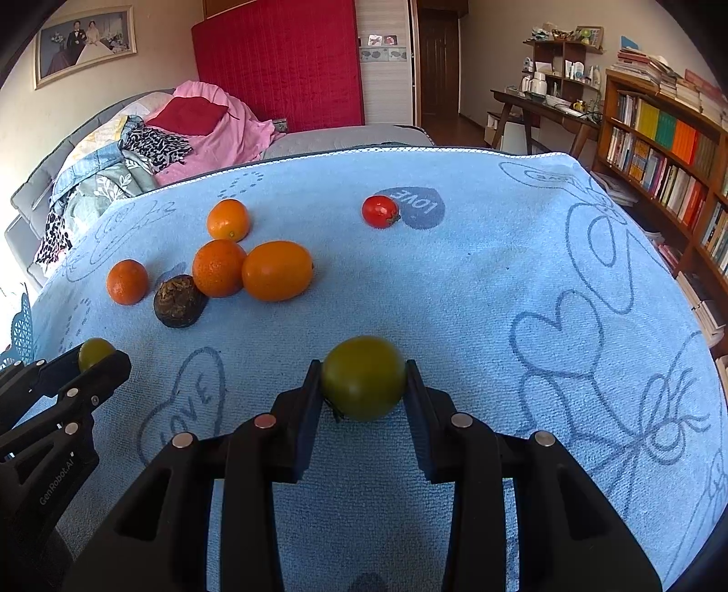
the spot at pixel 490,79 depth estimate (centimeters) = 249.0
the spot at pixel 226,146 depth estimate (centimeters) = 121.1
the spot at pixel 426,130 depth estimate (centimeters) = 314.0
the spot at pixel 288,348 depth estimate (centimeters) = 14.6
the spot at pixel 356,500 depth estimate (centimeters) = 9.4
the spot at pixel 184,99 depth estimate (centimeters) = 116.9
